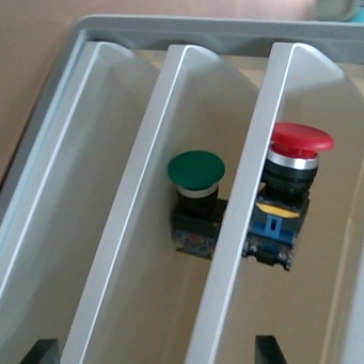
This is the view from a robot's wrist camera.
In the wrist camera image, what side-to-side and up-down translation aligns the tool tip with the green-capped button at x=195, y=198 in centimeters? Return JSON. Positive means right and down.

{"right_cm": 1.8, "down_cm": -5.1}

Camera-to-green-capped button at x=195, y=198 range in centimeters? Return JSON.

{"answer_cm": 27.8}

